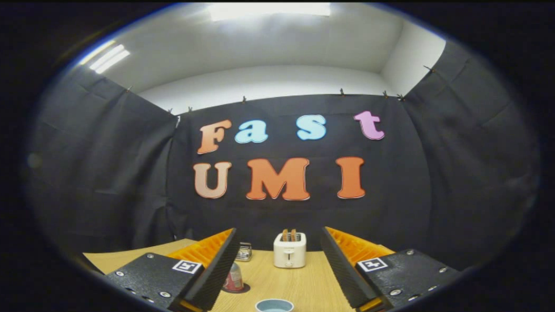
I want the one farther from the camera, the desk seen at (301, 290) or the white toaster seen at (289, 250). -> the white toaster
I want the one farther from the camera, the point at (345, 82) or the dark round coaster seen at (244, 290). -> the point at (345, 82)
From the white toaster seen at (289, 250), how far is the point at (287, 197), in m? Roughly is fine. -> 0.42 meters
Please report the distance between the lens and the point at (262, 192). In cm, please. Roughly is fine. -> 103 centimeters
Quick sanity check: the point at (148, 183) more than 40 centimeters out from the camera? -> yes
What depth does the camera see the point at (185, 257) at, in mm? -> 75 millimeters
